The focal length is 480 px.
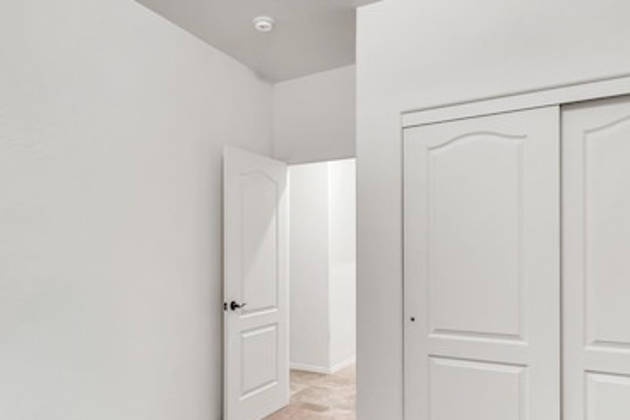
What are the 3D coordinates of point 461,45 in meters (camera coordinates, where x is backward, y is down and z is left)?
(-2.64, -0.86, -0.76)

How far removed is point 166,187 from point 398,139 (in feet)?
4.70

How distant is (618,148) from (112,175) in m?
2.53

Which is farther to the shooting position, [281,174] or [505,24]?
[281,174]

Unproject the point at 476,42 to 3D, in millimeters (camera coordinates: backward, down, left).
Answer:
(-2609, -860, -830)

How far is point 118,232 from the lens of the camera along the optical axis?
8.64 feet

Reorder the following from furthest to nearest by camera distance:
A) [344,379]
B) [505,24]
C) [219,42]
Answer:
1. [344,379]
2. [219,42]
3. [505,24]

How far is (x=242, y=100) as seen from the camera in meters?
3.74

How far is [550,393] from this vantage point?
234 cm

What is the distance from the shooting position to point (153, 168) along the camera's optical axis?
2.89 meters

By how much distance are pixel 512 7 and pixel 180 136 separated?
2013 mm

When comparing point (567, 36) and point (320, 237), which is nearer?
point (567, 36)

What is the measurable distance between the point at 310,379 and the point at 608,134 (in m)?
3.42

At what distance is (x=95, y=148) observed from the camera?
252 centimetres

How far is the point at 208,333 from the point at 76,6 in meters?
2.10

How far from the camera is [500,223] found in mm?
2515

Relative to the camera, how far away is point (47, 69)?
7.60 feet

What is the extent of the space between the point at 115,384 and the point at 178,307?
2.07 feet

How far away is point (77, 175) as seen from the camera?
2420 mm

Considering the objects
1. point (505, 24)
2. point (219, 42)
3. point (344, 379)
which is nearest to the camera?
point (505, 24)

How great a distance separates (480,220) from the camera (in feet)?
8.41

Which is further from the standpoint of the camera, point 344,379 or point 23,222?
point 344,379

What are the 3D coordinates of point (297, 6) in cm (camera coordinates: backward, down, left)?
(-292, -119, 11)
